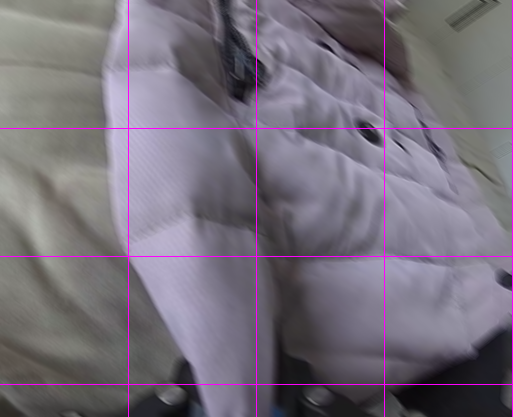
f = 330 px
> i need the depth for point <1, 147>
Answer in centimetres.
10.4 cm.
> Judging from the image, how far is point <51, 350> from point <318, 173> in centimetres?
15.3 cm.
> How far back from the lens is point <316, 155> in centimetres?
18.5 cm.
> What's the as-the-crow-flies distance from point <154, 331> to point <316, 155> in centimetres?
12.8 cm.
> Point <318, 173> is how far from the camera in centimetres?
17.8 cm.
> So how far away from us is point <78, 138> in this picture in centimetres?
12.7 cm.
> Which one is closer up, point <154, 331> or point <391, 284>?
Point <154, 331>.
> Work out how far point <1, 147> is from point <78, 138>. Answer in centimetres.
3.5 cm.
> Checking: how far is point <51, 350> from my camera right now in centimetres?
8.8 cm.
